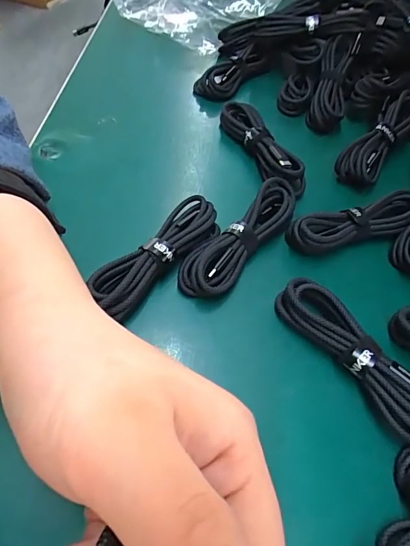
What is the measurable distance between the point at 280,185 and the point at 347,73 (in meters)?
0.200

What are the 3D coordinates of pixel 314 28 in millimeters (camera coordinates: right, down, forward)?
(114, -254, 394)

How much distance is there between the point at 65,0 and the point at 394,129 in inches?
95.39

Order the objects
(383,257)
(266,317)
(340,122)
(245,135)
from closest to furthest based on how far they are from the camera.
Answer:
1. (266,317)
2. (383,257)
3. (245,135)
4. (340,122)

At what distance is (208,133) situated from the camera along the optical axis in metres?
0.352

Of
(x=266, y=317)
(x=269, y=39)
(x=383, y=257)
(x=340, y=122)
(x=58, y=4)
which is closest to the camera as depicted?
(x=266, y=317)

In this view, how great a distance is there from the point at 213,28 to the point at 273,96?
4.88 inches

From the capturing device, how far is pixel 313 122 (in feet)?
1.214

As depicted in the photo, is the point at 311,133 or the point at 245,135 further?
the point at 311,133

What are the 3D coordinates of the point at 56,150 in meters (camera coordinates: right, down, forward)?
(-0.123, -0.101, 0.312)

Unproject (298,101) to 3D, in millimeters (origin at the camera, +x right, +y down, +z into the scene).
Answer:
(93, -171, 377)

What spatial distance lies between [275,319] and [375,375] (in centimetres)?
6.8

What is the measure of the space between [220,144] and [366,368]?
23.2 cm

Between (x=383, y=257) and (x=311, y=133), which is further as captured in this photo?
(x=311, y=133)

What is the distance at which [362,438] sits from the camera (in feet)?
0.683

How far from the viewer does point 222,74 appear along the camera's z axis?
39.1 centimetres

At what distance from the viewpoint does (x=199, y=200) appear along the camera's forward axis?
0.269m

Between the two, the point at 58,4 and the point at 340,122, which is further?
the point at 58,4

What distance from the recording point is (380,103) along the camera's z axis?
1.179 feet

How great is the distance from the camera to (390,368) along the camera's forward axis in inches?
8.27

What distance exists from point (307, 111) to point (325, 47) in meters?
0.083

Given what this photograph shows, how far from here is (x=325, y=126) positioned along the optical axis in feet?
1.210

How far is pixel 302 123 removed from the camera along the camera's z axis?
1.245 ft
